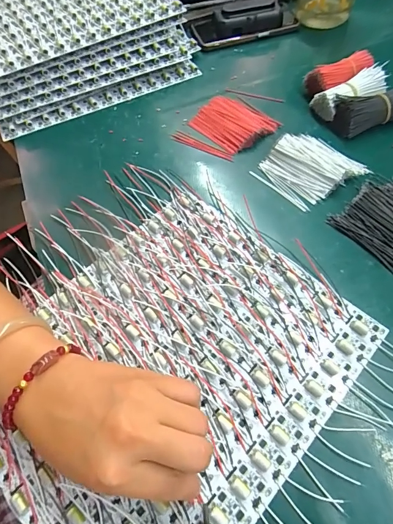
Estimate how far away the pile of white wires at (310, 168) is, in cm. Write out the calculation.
Opposite edges: (249, 172), (371, 173)
Actual size ≈ 13.7 cm
Size in pixels = √((371 − 249)² + (173 − 172)²) = 122 px
Focal length ≈ 340 px
Depth = focal length × actual size ÷ size in pixels = 340 × 13.7 ÷ 122 = 38.2 cm
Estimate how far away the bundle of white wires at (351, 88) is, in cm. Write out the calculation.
Opposite edges: (309, 105), (388, 62)
Actual size ≈ 11.2 cm
Size in pixels = √((388 − 309)² + (105 − 62)²) = 90 px
Depth = focal length × actual size ÷ size in pixels = 340 × 11.2 ÷ 90 = 42.3 cm
